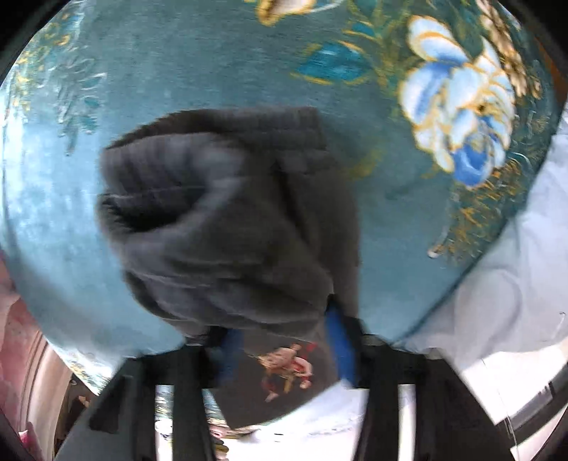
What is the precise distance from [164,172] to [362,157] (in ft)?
0.336

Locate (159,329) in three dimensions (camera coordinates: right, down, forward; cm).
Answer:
(-11.8, 8.4, 17.2)

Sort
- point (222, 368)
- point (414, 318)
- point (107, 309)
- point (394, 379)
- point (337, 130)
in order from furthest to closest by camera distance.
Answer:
point (414, 318)
point (107, 309)
point (337, 130)
point (222, 368)
point (394, 379)

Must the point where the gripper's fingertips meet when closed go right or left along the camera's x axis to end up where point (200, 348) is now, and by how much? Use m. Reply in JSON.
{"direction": "left", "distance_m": 0.030}

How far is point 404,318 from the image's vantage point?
22.6 cm

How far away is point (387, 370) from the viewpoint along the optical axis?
0.175 ft

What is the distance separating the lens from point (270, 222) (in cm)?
7.5

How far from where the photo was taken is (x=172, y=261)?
0.064 meters

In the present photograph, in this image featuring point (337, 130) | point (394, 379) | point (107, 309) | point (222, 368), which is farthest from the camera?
point (107, 309)

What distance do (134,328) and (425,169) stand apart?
29.0cm

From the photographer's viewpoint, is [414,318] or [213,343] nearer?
[213,343]

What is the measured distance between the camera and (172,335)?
0.586ft

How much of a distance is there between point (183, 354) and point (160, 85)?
0.121m

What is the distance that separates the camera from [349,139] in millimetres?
106

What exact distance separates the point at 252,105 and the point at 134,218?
7.4 centimetres

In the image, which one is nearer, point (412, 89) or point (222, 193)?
point (222, 193)

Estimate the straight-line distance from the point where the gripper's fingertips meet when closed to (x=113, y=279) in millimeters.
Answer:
136

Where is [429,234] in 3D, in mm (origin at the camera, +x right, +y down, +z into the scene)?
(125, -6, 154)

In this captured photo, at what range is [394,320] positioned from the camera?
0.223 metres

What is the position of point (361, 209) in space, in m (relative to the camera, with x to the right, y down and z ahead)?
(0.051, -0.021, 0.132)

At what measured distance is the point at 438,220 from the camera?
0.146 metres

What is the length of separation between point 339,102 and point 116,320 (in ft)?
0.850

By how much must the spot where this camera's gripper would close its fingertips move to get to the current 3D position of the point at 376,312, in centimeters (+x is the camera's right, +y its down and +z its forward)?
(9.9, 3.9, 7.4)

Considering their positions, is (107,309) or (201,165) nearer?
(201,165)

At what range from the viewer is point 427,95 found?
9.0cm

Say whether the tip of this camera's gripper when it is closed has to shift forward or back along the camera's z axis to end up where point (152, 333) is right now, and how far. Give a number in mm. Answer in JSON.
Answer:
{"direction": "forward", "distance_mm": 45}
